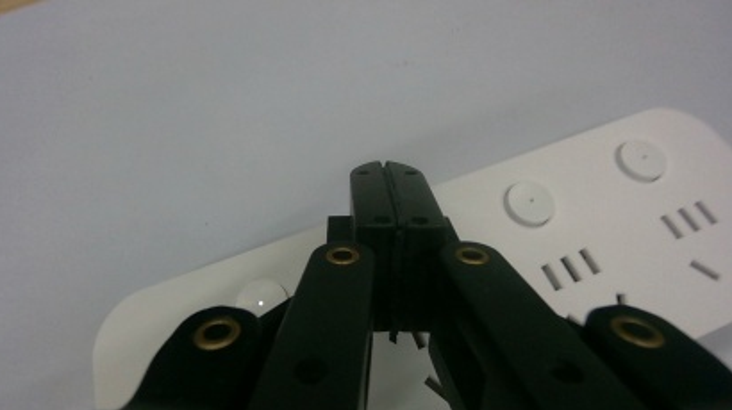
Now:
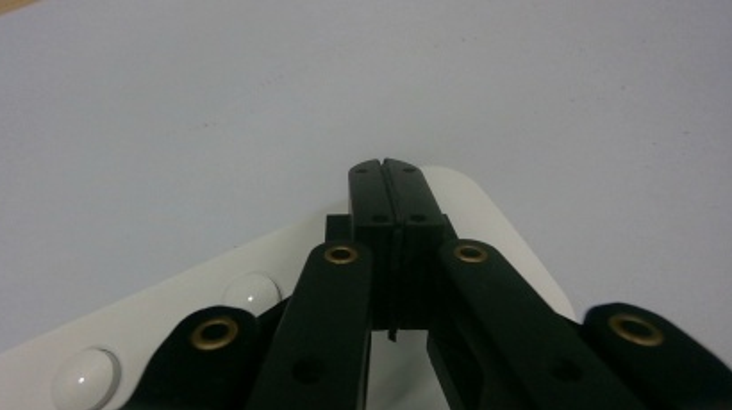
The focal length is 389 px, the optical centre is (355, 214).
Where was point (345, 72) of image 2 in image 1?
[523, 28]
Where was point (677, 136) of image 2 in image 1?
out of view
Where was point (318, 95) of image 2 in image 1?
[501, 47]
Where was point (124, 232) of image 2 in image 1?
[343, 151]
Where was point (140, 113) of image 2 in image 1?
[337, 49]
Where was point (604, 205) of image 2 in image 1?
out of view
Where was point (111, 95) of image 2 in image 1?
[307, 31]
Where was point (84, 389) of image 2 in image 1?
hidden
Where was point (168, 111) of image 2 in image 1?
[363, 50]
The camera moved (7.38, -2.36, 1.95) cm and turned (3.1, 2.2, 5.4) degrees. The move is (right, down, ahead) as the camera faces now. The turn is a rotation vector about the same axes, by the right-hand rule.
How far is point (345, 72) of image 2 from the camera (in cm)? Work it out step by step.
Match in image 1: (523, 28)
Lens distortion: small
Corrected for the turn = (523, 28) rotated by (-3.1, -2.2, -5.4) degrees = (485, 42)
Parallax in x = 485 − 345 = 140 px
Pixels from centre = 485 − 355 = 130 px
Depth = (focal length × move right − pixels from centre × move ahead) / parallax = (389 × 7.38 − 130 × 1.95) / 140 = (2870.82 − 253.5) / 140 = 2617.32 / 140 = 18.7 cm
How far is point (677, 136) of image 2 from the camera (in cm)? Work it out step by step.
Match in image 1: out of view, so can't triangulate
Estimated depth ≈ 16.4 cm
